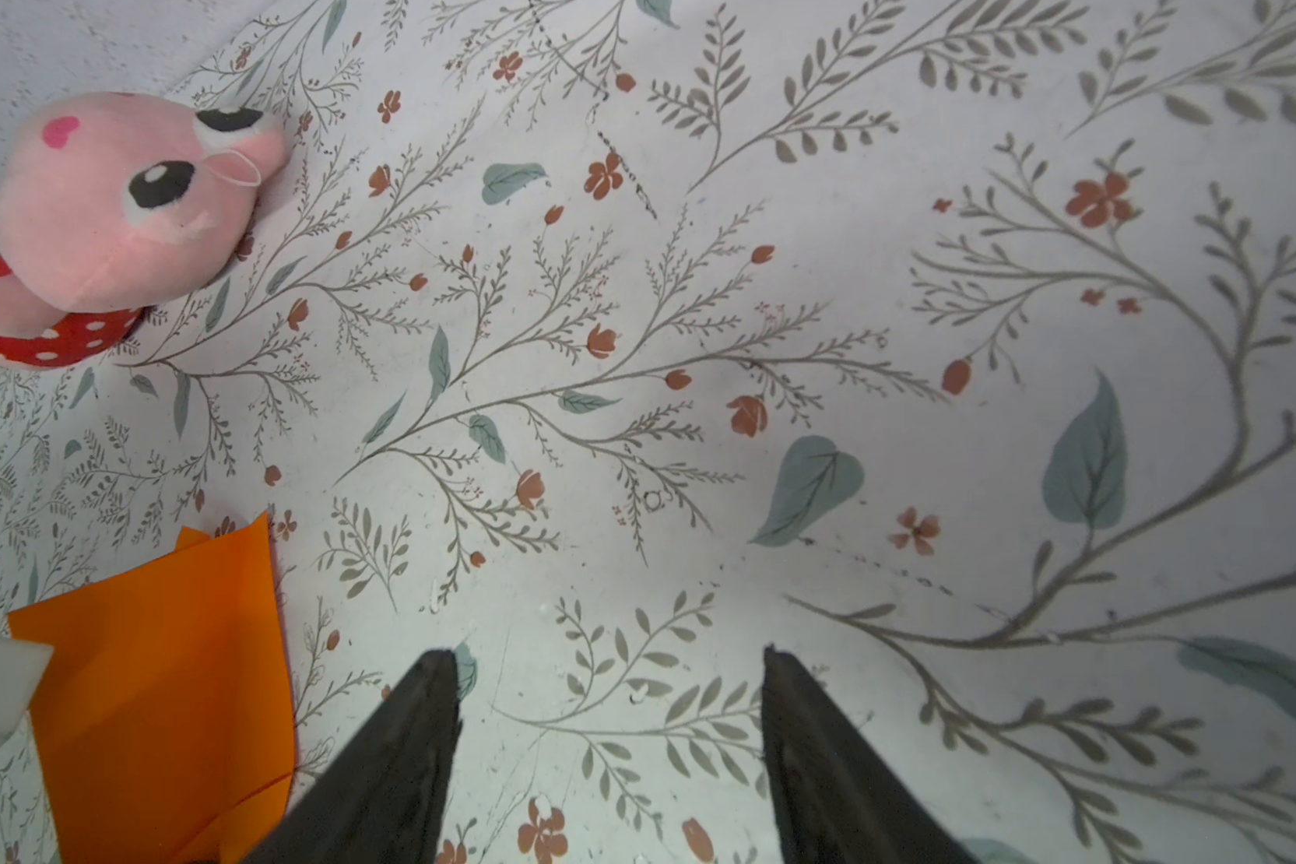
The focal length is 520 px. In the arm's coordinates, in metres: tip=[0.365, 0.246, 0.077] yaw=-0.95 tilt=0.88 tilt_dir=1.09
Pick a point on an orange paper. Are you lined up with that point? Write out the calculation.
Orange paper: at (164, 735)
Going straight down, the gripper lands at: (708, 635)
Gap right in the picture ~ -0.206 m
Gap up in the picture ~ -0.041 m
Picture right, in the arm's axes = (cos(yaw), sin(yaw)) = (cos(-0.95), sin(-0.95)) = (0.582, -0.813)
Picture up, in the arm's axes = (-sin(yaw), cos(yaw)) = (0.813, 0.582)
Move = gap right * picture right + gap up * picture up = -0.206 * (0.582, -0.813) + (-0.041) * (0.813, 0.582) = (-0.153, 0.144) m
Target = tip + move = (0.365, 0.246) + (-0.153, 0.144) = (0.212, 0.390) m
Length of the move = sqrt((-0.153)**2 + 0.144**2) = 0.210 m
Lined up (within 0.02 m)? 0.210 >= 0.02, so no
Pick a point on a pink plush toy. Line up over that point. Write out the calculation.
Pink plush toy: at (123, 210)
Going straight down, the gripper lands at: (708, 635)
Gap right in the picture ~ -0.237 m
Gap up in the picture ~ 0.160 m
Picture right, in the arm's axes = (cos(yaw), sin(yaw)) = (cos(-0.95), sin(-0.95)) = (0.582, -0.813)
Picture up, in the arm's axes = (-sin(yaw), cos(yaw)) = (0.813, 0.582)
Move = gap right * picture right + gap up * picture up = -0.237 * (0.582, -0.813) + 0.160 * (0.813, 0.582) = (-0.008, 0.286) m
Target = tip + move = (0.365, 0.246) + (-0.008, 0.286) = (0.357, 0.532) m
Length of the move = sqrt((-0.008)**2 + 0.286**2) = 0.286 m
Already lined up (within 0.02 m)? 0.286 >= 0.02, so no
